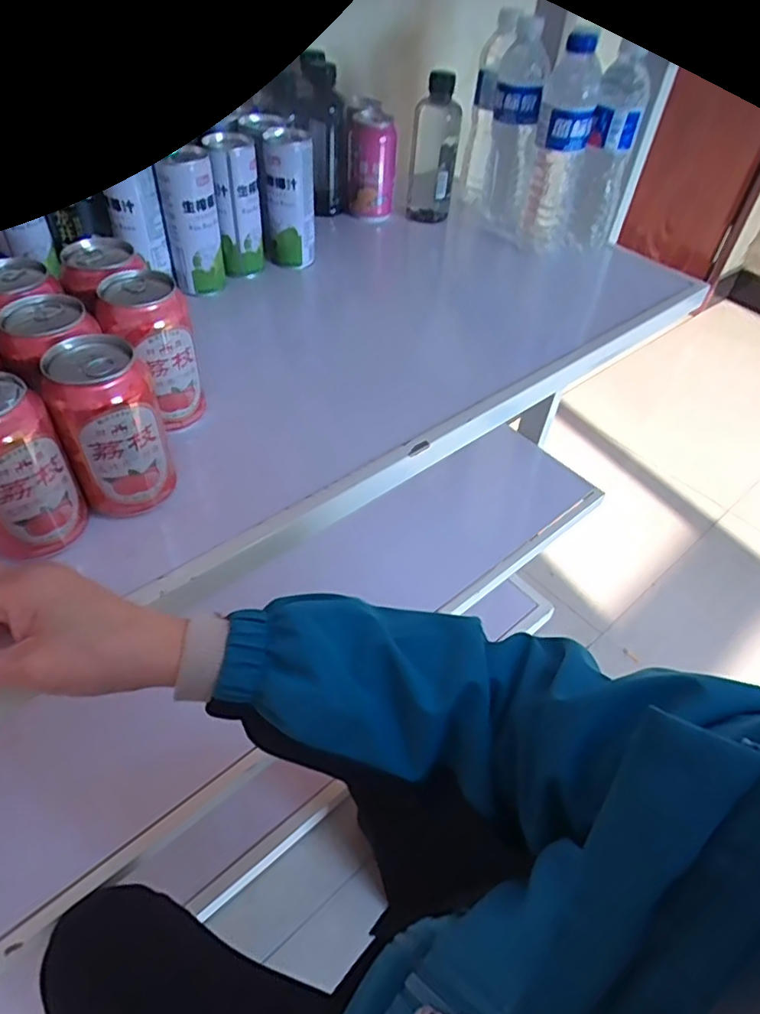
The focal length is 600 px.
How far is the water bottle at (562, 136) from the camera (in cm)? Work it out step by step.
Endpoints: (585, 23), (539, 251)
True size ≈ 27.7 cm
Size in the image = √((585 − 539)² + (251 − 23)²) = 233 px
Distance from the camera = focal length × true size ÷ size in the image = 600 × 27.7 ÷ 233 = 71.3 cm
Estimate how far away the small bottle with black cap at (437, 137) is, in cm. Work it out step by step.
Endpoints: (443, 69), (427, 222)
True size ≈ 19.9 cm
Size in the image = √((443 − 427)² + (222 − 69)²) = 154 px
Distance from the camera = focal length × true size ÷ size in the image = 600 × 19.9 ÷ 154 = 77.5 cm
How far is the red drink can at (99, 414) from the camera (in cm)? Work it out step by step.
Endpoints: (73, 337), (145, 512)
True size ≈ 12.6 cm
Size in the image = √((145 − 73)² + (512 − 337)²) = 189 px
Distance from the camera = focal length × true size ÷ size in the image = 600 × 12.6 ÷ 189 = 40.0 cm
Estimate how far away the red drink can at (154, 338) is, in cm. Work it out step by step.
Endpoints: (111, 275), (202, 416)
True size ≈ 13.0 cm
Size in the image = √((202 − 111)² + (416 − 275)²) = 168 px
Distance from the camera = focal length × true size ÷ size in the image = 600 × 13.0 ÷ 168 = 46.4 cm
